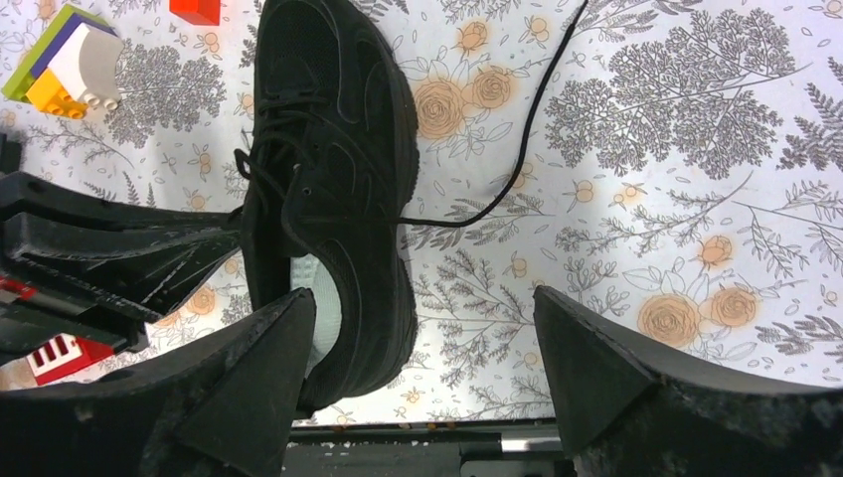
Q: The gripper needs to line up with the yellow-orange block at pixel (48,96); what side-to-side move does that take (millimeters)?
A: left 302 millimeters
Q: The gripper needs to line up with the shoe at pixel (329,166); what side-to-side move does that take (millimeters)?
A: left 54 millimeters
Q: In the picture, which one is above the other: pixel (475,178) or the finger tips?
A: pixel (475,178)
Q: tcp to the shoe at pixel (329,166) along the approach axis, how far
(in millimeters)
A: 109 millimeters
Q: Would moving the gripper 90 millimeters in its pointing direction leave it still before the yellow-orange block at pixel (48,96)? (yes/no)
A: yes
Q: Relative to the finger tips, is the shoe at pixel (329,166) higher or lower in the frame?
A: higher
